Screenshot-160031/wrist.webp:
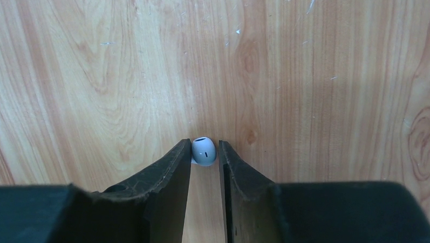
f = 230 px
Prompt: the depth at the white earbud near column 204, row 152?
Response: 145 mm

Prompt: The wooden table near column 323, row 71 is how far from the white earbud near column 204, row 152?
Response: 84 mm

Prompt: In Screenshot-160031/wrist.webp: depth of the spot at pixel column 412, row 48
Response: 120 mm

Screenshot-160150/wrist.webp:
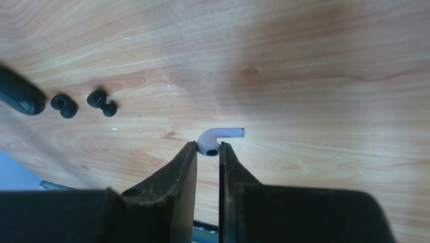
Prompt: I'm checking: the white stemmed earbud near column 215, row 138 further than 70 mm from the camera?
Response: yes

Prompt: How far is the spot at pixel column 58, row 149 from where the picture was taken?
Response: 380 mm

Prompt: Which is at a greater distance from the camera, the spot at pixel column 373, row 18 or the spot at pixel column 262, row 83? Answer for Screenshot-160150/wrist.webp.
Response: the spot at pixel column 262, row 83

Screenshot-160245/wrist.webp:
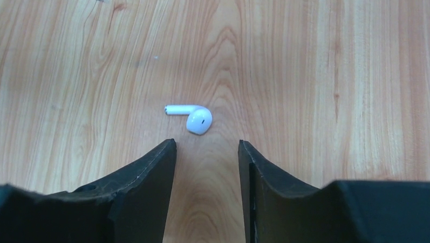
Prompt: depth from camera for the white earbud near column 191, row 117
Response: 152 mm

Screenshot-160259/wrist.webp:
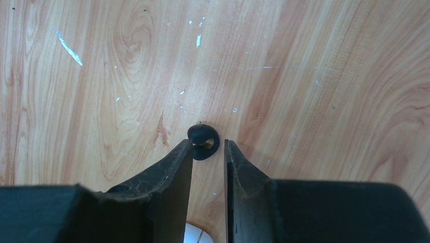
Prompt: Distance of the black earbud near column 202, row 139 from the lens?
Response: 166 mm

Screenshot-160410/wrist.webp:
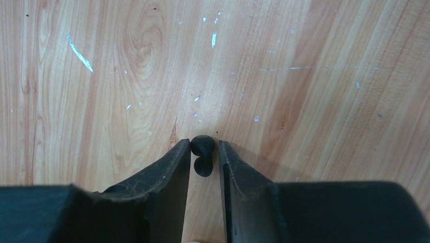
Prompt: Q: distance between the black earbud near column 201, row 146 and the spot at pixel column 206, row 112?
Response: 22 mm

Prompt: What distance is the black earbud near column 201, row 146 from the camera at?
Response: 148 mm

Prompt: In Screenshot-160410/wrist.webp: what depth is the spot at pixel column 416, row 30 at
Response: 108 mm

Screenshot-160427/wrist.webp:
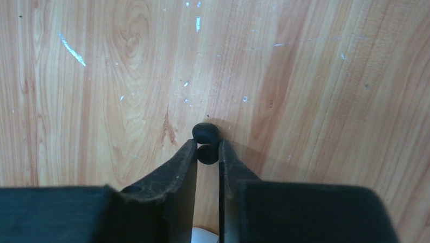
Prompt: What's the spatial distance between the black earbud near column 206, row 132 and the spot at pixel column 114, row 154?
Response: 90 mm

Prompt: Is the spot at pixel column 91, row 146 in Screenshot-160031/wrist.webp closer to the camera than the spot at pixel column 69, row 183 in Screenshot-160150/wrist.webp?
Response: yes

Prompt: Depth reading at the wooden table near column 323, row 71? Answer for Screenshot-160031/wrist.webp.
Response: 129 mm

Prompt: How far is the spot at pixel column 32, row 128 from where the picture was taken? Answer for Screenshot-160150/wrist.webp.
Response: 353 mm

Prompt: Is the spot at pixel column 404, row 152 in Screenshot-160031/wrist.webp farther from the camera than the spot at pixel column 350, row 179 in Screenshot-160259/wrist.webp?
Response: no

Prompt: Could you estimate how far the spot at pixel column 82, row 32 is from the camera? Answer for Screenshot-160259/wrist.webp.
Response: 175 mm

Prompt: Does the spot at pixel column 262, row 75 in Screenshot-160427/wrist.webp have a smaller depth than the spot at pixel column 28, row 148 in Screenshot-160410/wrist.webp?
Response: yes

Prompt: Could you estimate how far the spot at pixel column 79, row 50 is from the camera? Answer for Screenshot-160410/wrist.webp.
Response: 171 mm

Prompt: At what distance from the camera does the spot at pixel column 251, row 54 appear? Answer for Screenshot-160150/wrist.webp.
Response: 124 mm

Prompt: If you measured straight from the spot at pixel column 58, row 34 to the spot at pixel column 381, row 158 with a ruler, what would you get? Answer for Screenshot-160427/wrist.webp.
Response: 235 mm

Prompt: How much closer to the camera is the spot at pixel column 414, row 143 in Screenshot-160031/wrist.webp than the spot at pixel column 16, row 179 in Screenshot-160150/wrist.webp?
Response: 520 mm

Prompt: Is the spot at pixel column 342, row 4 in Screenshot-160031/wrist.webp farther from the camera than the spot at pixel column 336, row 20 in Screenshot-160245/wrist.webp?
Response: no

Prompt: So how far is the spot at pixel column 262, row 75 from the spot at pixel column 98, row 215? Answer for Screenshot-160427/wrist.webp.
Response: 118 mm

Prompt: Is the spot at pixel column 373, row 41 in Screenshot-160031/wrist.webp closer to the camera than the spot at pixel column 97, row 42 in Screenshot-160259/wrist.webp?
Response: yes

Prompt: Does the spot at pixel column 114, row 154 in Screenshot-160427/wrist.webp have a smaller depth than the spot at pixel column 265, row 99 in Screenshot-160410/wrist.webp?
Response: no

